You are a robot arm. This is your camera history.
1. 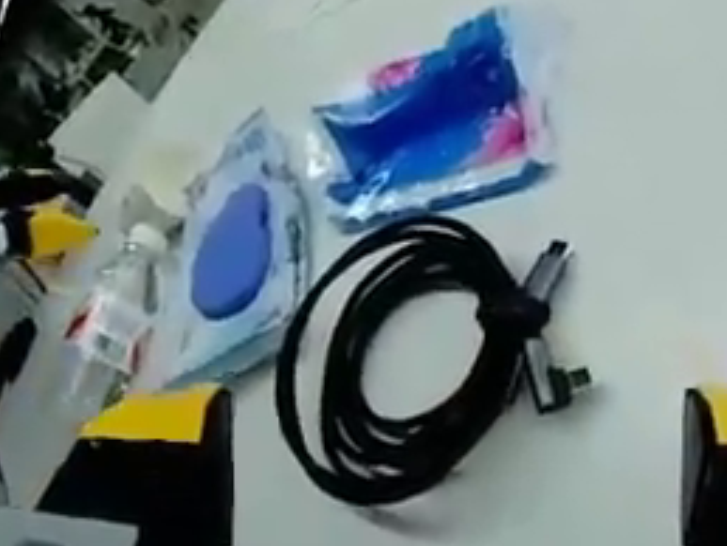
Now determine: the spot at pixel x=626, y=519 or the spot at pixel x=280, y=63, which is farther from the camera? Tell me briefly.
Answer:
The spot at pixel x=280, y=63 sits farther back.
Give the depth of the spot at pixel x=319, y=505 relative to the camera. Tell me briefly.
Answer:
Approximately 9.1 inches.
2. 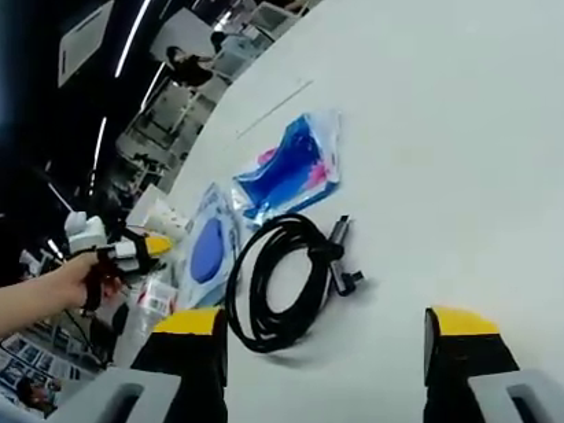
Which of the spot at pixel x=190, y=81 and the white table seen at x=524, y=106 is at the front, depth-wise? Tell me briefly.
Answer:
The white table seen at x=524, y=106.
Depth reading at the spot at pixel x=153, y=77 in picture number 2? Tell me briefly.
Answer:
I'd estimate 190.9 inches.
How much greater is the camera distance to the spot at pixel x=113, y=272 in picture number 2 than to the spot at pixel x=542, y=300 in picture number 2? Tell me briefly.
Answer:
It's 12.4 inches farther away.
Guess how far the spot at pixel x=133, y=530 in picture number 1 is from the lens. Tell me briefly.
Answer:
Its depth is about 2.9 inches.
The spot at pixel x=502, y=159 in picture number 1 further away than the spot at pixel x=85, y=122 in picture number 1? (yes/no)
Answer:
No
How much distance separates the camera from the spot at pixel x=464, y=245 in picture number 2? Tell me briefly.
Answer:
Its depth is about 5.0 inches.
